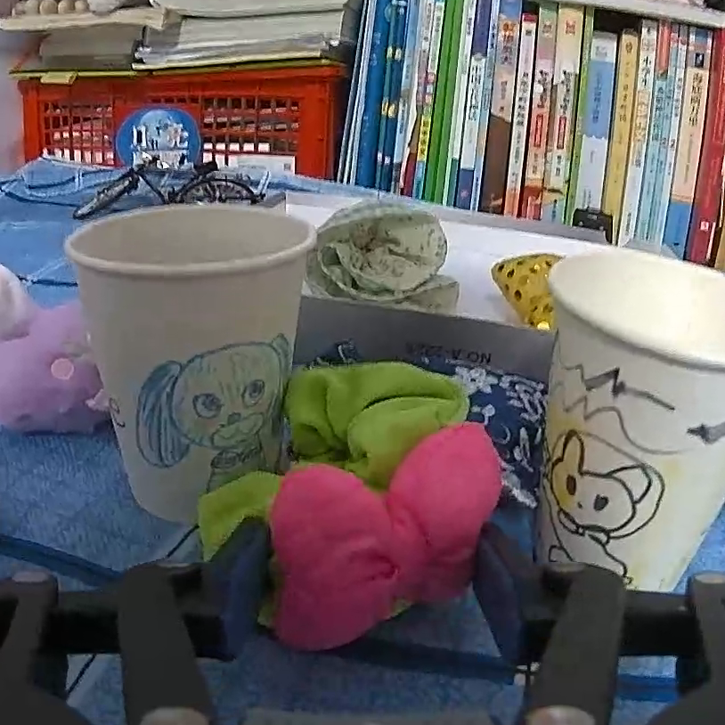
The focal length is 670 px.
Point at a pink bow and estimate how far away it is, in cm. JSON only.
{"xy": [383, 533], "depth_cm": 12.9}
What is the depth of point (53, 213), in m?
0.567
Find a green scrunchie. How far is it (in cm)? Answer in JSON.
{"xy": [368, 413], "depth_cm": 18.0}
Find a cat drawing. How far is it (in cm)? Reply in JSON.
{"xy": [598, 496], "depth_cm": 17.0}
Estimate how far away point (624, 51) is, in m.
0.539
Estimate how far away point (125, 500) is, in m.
0.214
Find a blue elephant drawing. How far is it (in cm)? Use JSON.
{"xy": [230, 401], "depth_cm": 18.9}
